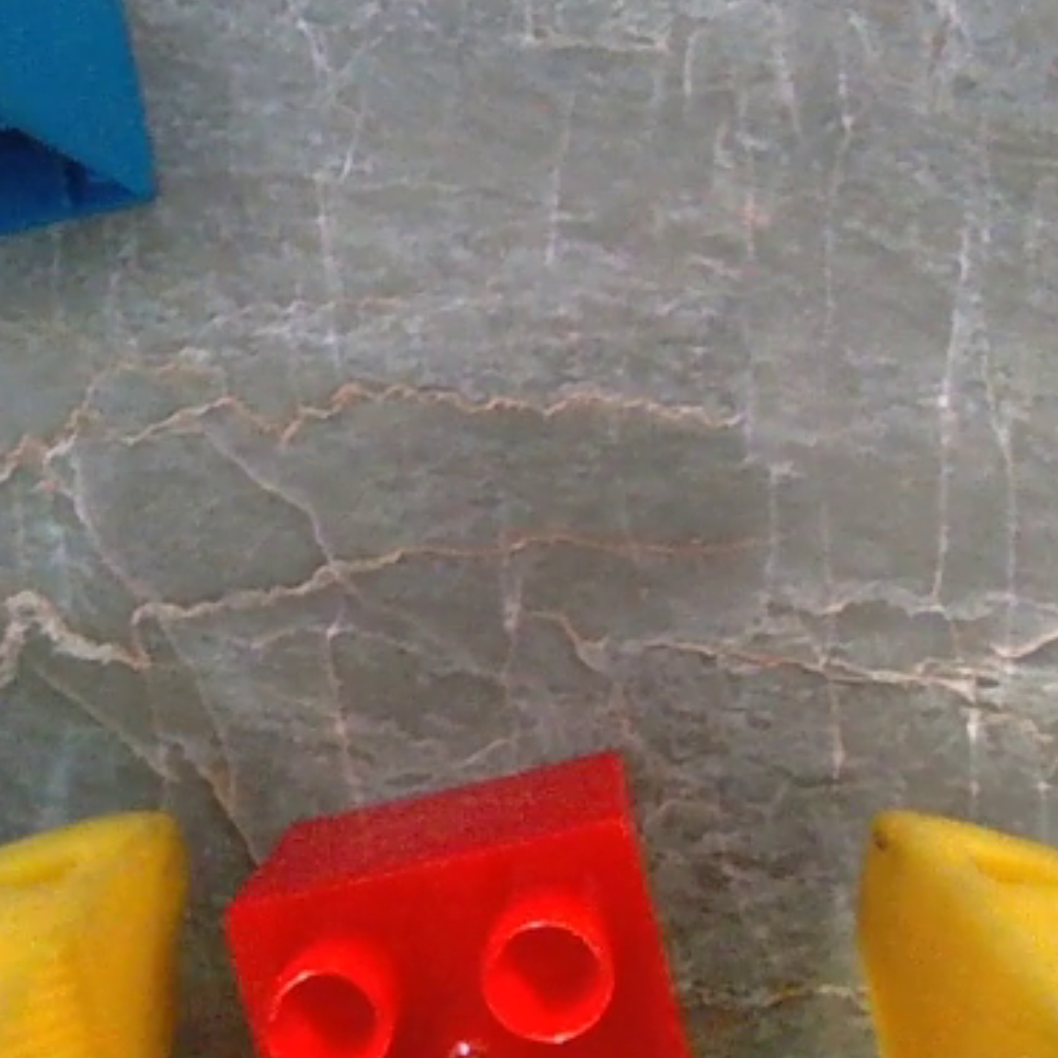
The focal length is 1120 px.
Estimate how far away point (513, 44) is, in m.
0.10
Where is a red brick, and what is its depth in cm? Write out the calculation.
Location: (470, 982)
Endpoints: (258, 1037), (660, 945)
Span in pixels = sqrt((660 - 258)^2 + (1037 - 945)^2) = 412 px
Physical span ≈ 2.9 cm
Depth = focal length * physical span / span in pixels = 1120 * 2.9 / 412 = 7.9 cm
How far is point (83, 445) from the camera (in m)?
0.10
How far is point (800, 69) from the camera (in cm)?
9.9
